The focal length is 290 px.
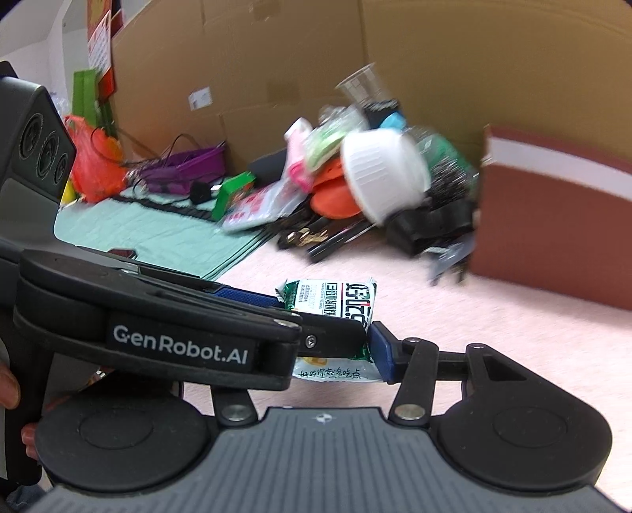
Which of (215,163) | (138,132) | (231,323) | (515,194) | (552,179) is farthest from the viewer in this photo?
(138,132)

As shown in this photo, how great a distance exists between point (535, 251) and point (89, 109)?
1398 mm

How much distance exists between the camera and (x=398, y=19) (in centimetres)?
31.2

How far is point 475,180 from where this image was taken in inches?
14.07

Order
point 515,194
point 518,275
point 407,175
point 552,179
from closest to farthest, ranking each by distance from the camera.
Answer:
point 552,179, point 515,194, point 518,275, point 407,175

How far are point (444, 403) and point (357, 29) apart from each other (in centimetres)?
48.1

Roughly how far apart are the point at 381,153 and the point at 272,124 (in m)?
0.341

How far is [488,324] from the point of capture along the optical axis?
0.671 ft

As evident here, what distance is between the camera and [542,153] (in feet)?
0.969

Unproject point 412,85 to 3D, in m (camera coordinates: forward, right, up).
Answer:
(0.363, 0.129, 0.248)

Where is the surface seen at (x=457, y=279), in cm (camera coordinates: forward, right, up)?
(25.4, 12.5, -2.2)

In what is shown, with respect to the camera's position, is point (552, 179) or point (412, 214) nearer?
point (552, 179)

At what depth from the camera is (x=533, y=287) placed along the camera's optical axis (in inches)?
8.95

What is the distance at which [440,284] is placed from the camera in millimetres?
252

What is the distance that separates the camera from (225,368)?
0.201 ft

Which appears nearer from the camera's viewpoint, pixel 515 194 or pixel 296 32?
pixel 515 194

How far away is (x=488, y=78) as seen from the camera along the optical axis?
299 mm

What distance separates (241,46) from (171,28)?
0.265 meters

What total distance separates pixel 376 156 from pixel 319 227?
9.4cm

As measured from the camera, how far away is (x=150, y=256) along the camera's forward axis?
36.7cm

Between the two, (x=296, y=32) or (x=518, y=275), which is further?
(x=296, y=32)

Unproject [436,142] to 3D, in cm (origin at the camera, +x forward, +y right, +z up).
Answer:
(32.9, 14.0, 14.2)
